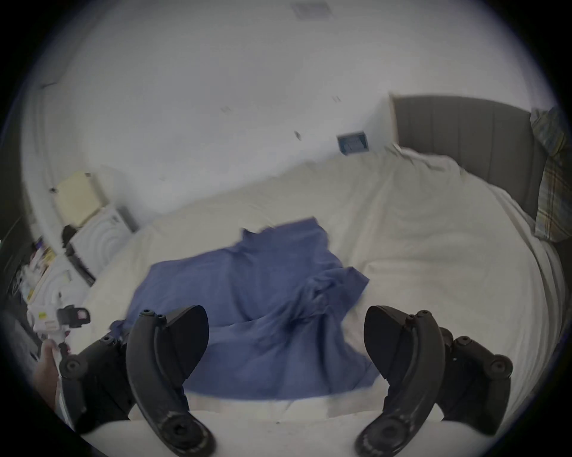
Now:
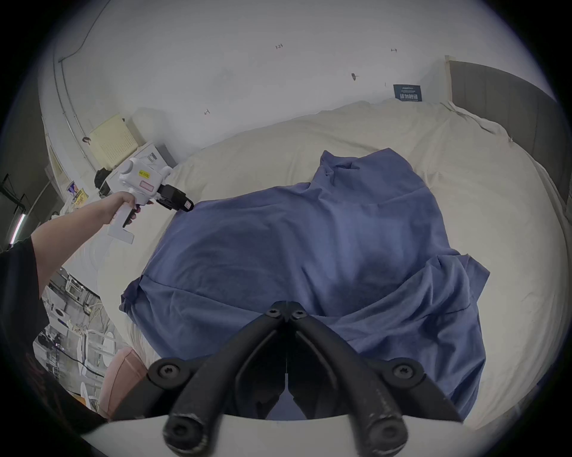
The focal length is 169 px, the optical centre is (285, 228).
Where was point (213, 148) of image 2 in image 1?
[168, 217]
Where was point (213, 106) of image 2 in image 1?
[168, 171]
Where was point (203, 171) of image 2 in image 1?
[155, 249]
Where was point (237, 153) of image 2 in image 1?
[186, 230]
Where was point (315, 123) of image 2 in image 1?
[259, 195]
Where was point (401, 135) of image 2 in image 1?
[339, 208]
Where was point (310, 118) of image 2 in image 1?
[256, 187]
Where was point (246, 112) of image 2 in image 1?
[199, 179]
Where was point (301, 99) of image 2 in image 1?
[250, 164]
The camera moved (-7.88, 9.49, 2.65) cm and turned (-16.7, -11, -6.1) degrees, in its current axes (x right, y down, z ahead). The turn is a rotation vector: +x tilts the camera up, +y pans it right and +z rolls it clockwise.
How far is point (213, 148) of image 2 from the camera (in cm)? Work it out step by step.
In image 1: (168, 217)
Lens distortion: too large to triangulate
Depth by eye ≈ 94.1 cm
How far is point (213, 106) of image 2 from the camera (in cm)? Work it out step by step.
In image 1: (168, 171)
Lens distortion: too large to triangulate
Depth by eye ≈ 89.8 cm
